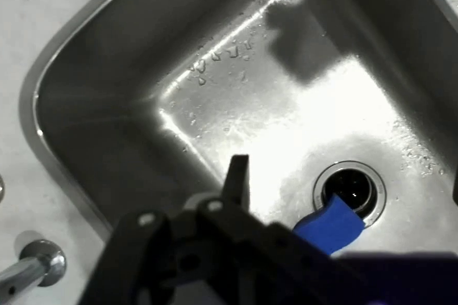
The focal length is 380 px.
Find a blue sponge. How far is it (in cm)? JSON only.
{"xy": [331, 227], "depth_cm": 61.9}
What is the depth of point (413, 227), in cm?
62.9
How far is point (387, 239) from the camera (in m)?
0.634
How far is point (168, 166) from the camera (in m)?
0.585
